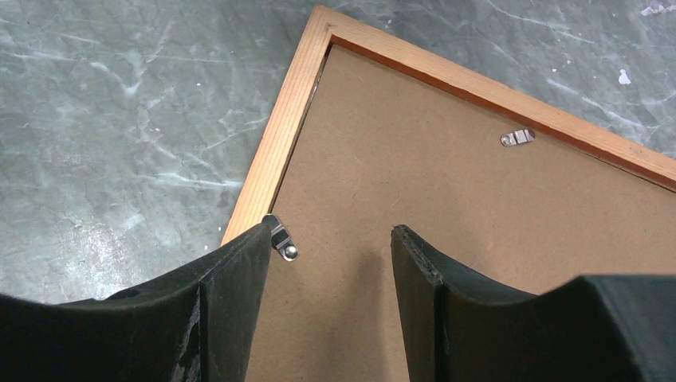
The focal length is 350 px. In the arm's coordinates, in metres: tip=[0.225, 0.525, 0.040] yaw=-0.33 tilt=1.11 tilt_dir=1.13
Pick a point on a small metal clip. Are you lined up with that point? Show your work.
Small metal clip: at (282, 243)
Going straight down, the gripper lands at: (325, 236)
Error right in the image ≈ -0.020 m
Error up in the image ≈ -0.004 m
Image right, in the arm's axes = (cos(yaw), sin(yaw)) = (cos(-0.33), sin(-0.33)) = (0.946, -0.324)
Image up, in the arm's axes = (-sin(yaw), cos(yaw)) = (0.324, 0.946)
Move = error right × image right + error up × image up = -0.020 × (0.946, -0.324) + (-0.004) × (0.324, 0.946) = (-0.020, 0.003) m
Target = tip + move = (0.225, 0.525) + (-0.020, 0.003) = (0.205, 0.528) m
Distance to move = √((-0.020)² + 0.003²) = 0.02022 m
Lined up (within 0.02 m)? 0.02022 ≥ 0.02, so no
